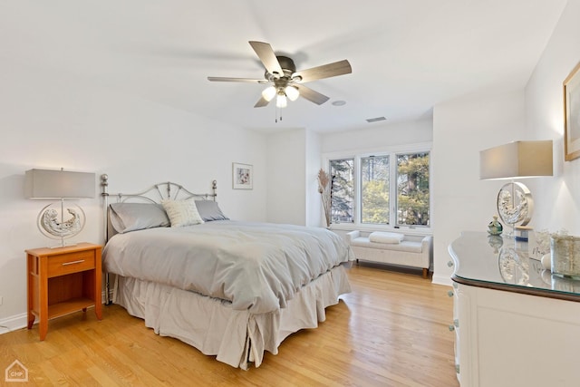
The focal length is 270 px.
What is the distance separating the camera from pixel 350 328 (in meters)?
2.52

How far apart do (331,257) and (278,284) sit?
101 centimetres

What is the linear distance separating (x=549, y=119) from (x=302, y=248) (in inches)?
95.5

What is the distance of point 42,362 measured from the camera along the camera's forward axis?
2012mm

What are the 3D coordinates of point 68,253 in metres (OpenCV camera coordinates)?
(-2.06, 0.56, 2.51)

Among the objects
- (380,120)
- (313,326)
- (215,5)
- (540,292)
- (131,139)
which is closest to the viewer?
(540,292)

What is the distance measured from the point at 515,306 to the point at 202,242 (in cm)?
201

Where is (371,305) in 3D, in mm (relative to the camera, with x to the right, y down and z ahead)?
(915, 1268, 3037)

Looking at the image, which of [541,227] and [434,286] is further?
[434,286]

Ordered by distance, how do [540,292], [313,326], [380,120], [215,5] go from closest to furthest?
[540,292]
[215,5]
[313,326]
[380,120]

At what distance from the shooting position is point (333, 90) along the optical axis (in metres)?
3.30

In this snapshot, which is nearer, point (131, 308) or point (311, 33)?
point (311, 33)

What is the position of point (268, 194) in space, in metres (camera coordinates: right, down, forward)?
(-0.45, 0.02, 5.64)

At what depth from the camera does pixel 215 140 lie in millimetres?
4566

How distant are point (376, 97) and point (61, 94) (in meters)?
3.64

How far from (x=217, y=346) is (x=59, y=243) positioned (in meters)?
2.10

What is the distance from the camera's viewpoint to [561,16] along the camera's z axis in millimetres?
1924

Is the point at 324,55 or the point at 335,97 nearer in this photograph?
the point at 324,55

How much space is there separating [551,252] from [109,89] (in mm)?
4183

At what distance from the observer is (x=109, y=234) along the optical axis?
320cm

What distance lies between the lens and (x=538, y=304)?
103 cm

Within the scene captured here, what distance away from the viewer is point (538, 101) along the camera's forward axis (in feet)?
8.84

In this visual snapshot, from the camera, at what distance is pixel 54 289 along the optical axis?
275 centimetres
